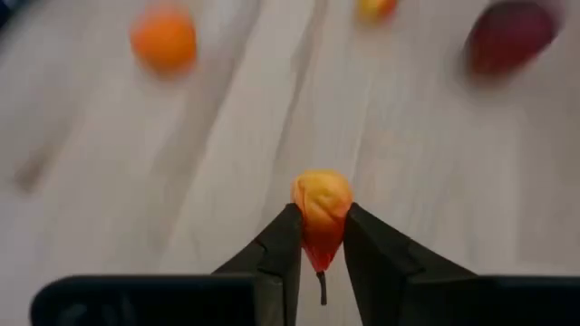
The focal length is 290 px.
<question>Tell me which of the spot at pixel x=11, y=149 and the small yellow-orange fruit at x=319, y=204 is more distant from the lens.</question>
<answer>The spot at pixel x=11, y=149, it's more distant.</answer>
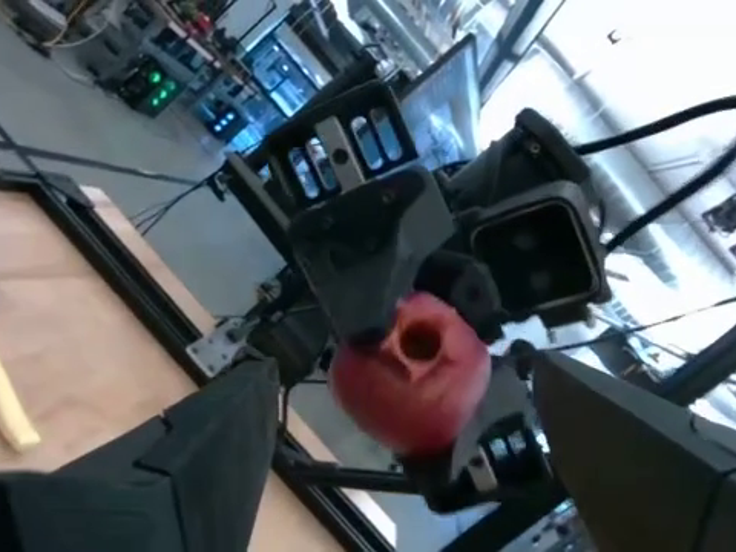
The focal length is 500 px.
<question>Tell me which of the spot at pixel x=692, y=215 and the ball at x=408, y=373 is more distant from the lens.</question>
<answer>The spot at pixel x=692, y=215, it's more distant.</answer>
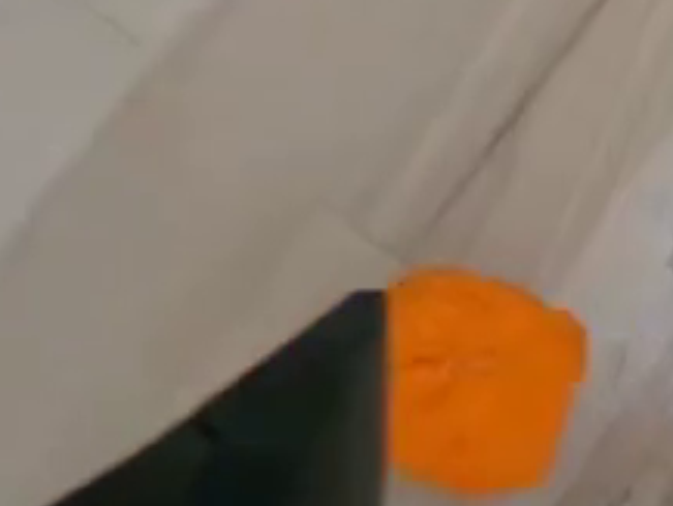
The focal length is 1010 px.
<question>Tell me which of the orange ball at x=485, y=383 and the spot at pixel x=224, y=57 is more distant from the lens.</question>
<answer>The spot at pixel x=224, y=57, it's more distant.</answer>
